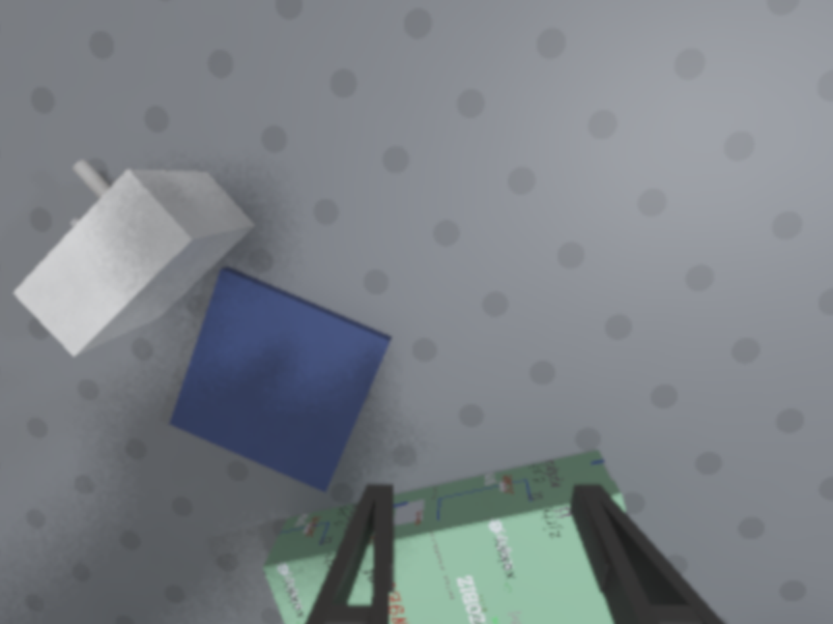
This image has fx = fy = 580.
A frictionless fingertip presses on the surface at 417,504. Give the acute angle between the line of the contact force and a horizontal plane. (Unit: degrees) 0
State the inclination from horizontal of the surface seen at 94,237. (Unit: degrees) 0
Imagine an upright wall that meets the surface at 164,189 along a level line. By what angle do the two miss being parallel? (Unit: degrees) 0
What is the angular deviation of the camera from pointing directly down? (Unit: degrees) 13
